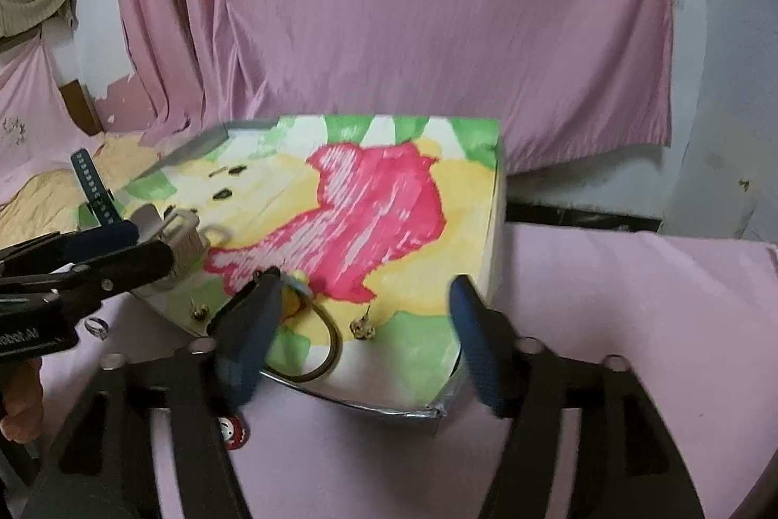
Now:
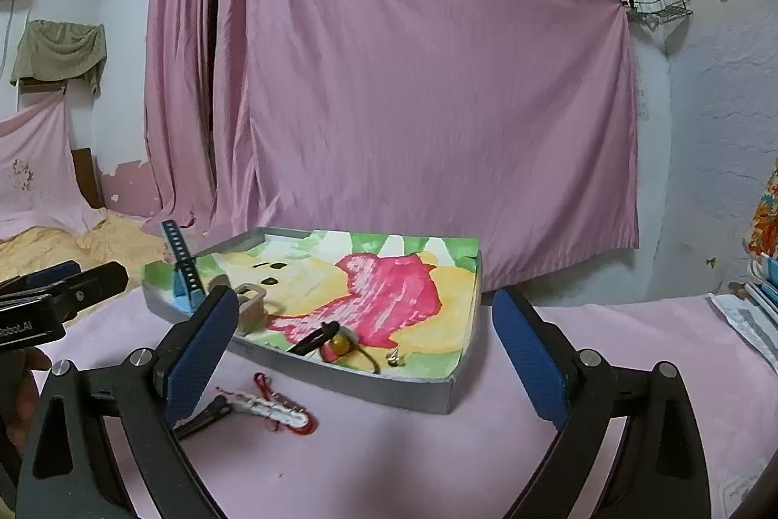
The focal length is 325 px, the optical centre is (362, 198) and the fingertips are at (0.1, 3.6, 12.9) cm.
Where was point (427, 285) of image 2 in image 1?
[426, 188]
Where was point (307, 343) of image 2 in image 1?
[246, 295]
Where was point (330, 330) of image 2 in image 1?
[266, 284]
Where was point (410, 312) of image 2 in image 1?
[399, 234]
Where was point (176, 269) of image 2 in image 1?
[90, 209]
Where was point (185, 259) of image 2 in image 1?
[98, 196]
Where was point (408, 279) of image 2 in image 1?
[400, 179]
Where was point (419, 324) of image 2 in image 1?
[410, 256]
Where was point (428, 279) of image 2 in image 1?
[427, 178]
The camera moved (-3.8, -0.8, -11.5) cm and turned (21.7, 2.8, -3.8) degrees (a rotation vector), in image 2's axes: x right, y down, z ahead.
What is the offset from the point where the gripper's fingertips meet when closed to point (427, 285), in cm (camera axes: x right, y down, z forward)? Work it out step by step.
In image 1: (426, 188)
Lens distortion: too large to triangulate
Estimated depth ≈ 36.1 cm
Right of the camera ≈ 7.6 cm
Down from the camera ≈ 10.0 cm
Offset = (right, down, depth) − fingertips = (7.6, 10.0, 36.1) − (0.1, 3.6, 12.9) = (7.5, 6.4, 23.2) cm
Between the fingers? no
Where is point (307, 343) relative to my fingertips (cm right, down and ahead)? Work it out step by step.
In image 1: (246, 295)
Lens distortion: small
Corrected for the turn = (246, 295) rotated by (-21.7, -2.8, 3.8) degrees = (187, 448)
Parallax in x = 187 − 307 = -120 px
Pixels from centre = 187 − 362 = -175 px
Depth = (focal length × move right − pixels from centre × move ahead) ÷ parallax = (325 × (-3.8) − (-175) × (-11.5)) ÷ (-120) = (-1235 − 2012.5) ÷ (-120) = -3247.5 ÷ (-120) = 27.1 cm
Right of the camera ≈ -5.0 cm
Down from the camera ≈ 13.1 cm
Offset = (right, down, depth) − fingertips = (-5.0, 13.1, 27.1) − (0.1, 3.6, 12.9) = (-5.1, 9.5, 14.2) cm
Between the fingers? no
